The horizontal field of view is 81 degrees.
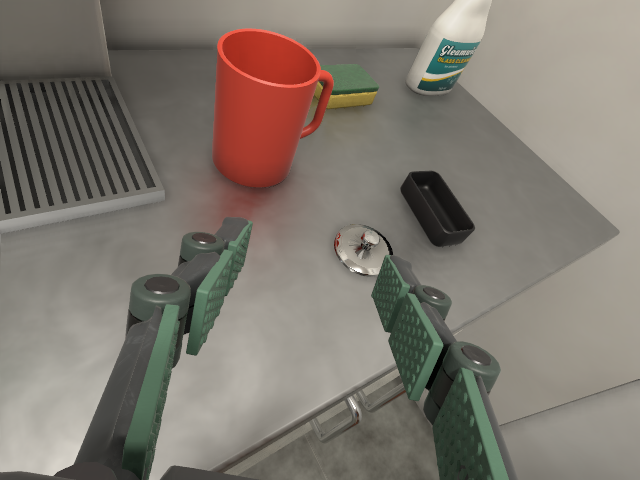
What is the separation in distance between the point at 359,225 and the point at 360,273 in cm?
6.3

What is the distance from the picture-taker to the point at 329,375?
0.317 meters

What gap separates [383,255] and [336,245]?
2.07 inches

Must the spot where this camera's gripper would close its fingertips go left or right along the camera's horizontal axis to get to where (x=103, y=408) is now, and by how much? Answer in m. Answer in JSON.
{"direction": "left", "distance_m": 0.041}

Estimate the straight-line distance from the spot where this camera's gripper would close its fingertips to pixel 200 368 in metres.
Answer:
0.174

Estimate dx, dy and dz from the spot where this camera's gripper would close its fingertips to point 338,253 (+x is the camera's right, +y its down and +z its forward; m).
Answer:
(0.022, -0.003, 0.223)

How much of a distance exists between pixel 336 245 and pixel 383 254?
0.173ft

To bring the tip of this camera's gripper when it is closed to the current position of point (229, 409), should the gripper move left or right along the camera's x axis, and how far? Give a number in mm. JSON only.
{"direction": "left", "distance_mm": 65}

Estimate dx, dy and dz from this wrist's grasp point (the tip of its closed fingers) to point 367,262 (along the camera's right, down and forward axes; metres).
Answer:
(0.052, 0.007, 0.224)

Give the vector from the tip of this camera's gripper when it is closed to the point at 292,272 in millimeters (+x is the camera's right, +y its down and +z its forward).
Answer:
(-24, 15, 199)

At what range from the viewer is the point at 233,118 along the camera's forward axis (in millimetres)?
353

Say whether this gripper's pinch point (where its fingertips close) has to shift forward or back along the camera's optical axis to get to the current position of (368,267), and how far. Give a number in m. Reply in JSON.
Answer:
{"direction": "forward", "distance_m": 0.221}

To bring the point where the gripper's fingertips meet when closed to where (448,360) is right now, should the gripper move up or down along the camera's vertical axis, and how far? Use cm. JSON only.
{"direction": "down", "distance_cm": 2.1}

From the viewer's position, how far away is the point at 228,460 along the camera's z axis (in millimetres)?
262

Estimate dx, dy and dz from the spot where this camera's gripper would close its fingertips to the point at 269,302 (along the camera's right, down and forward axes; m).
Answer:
(-0.044, 0.040, 0.173)

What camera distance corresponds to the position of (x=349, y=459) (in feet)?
3.593

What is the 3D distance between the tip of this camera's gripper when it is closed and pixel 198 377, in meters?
0.174

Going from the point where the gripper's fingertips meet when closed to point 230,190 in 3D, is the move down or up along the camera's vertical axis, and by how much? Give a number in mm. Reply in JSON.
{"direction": "up", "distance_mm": 71}

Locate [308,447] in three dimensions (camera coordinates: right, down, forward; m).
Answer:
(-0.033, 0.599, 1.084)

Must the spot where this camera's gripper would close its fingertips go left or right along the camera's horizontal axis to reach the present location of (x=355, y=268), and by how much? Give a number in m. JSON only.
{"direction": "right", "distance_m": 0.039}
